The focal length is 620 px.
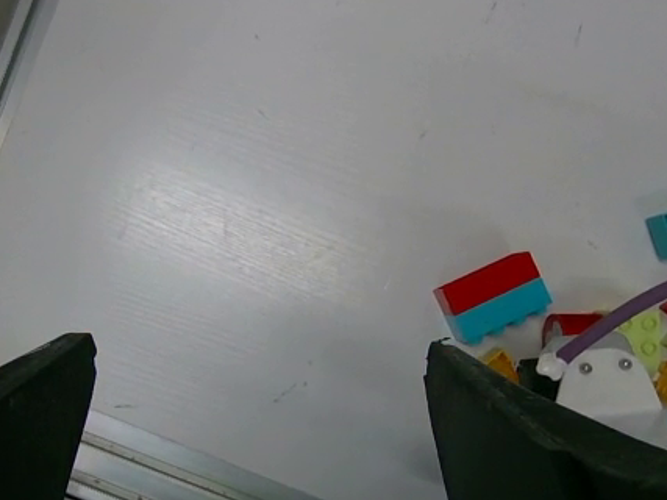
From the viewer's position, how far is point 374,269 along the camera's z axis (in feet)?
1.458

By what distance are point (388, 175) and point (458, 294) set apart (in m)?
0.100

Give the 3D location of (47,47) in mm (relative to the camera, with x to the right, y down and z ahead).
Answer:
(-214, -152, 449)

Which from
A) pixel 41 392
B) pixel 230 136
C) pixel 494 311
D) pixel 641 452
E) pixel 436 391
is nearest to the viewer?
pixel 641 452

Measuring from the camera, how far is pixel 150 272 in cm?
43.8

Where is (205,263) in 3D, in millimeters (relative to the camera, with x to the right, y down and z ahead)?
(-93, 10, 440)

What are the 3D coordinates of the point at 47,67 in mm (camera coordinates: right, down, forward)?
(-214, -136, 448)

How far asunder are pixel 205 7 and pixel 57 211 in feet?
0.614

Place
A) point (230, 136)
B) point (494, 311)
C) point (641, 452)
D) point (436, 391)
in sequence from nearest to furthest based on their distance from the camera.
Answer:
1. point (641, 452)
2. point (436, 391)
3. point (494, 311)
4. point (230, 136)

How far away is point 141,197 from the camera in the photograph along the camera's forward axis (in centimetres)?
44.2

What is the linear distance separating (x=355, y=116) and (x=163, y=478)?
301mm

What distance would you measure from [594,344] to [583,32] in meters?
0.262

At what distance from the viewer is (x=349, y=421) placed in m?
0.435

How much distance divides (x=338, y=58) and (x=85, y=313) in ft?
0.861

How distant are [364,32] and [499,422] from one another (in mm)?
406

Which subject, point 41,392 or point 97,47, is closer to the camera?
point 41,392

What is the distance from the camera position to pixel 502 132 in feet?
1.499

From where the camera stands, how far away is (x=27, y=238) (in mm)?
436

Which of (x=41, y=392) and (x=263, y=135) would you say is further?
(x=263, y=135)

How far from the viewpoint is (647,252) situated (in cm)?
45.4

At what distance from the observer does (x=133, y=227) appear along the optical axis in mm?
440

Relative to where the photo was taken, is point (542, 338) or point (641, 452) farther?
point (542, 338)

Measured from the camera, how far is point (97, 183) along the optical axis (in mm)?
442
